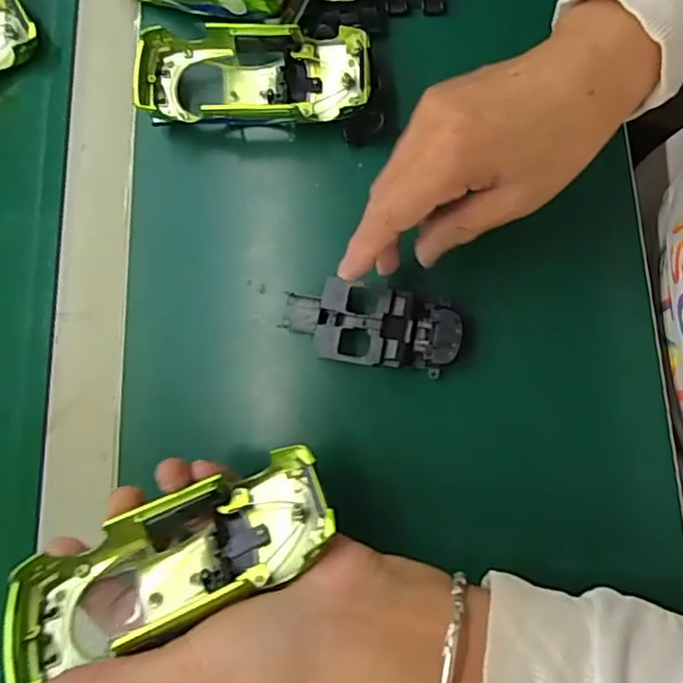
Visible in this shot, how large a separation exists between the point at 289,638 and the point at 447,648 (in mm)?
61

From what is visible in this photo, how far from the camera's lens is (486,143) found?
23.0cm

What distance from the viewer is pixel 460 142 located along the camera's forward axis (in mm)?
231

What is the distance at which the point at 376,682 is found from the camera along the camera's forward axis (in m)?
0.246

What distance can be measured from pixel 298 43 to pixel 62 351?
224 millimetres

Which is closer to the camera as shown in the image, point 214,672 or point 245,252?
point 214,672

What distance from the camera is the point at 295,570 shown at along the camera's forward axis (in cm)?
27.7

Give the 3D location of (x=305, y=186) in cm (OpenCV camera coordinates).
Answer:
(-2.0, -9.5, 35.2)

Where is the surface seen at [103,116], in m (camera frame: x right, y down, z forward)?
(-0.148, -0.145, 0.381)

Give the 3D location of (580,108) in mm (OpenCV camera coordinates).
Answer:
(105, -103, 233)

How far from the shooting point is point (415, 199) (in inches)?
9.85

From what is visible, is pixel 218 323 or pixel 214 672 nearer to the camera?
pixel 214 672

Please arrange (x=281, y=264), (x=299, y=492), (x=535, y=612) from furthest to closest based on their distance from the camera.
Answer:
1. (x=281, y=264)
2. (x=299, y=492)
3. (x=535, y=612)

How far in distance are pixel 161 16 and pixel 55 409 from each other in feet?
0.816

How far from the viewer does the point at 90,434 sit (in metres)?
0.355

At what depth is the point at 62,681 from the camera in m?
0.259

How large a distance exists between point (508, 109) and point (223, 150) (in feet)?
0.664

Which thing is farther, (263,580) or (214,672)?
(263,580)

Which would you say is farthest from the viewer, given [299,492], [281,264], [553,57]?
[281,264]

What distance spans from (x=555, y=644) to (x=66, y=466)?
26.7 cm

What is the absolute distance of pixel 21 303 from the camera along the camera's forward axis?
0.386 meters

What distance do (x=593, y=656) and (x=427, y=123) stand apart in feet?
0.759

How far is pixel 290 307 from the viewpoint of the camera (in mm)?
339
